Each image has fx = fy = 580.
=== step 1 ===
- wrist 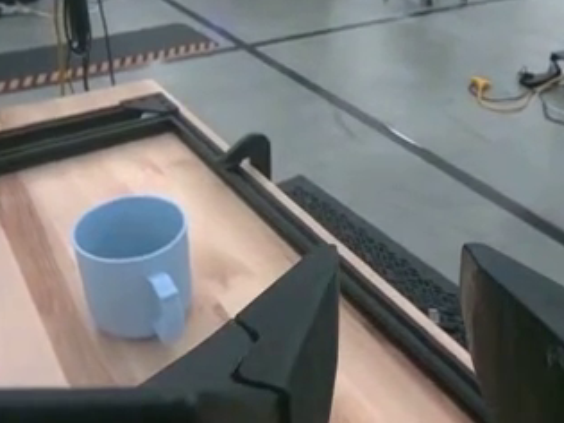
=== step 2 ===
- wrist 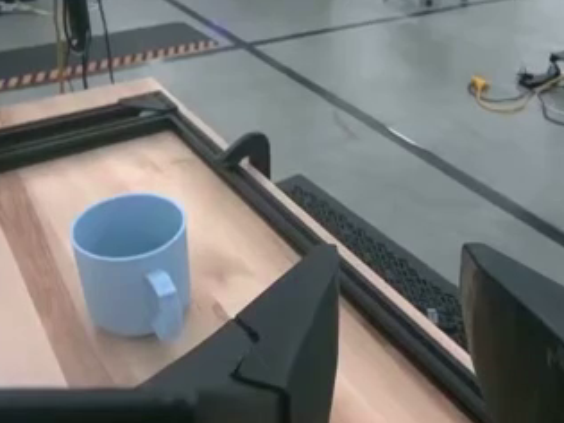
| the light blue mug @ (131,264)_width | 79 mm |
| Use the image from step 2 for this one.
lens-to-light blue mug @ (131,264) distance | 414 mm |
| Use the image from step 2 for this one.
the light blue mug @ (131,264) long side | 113 mm |
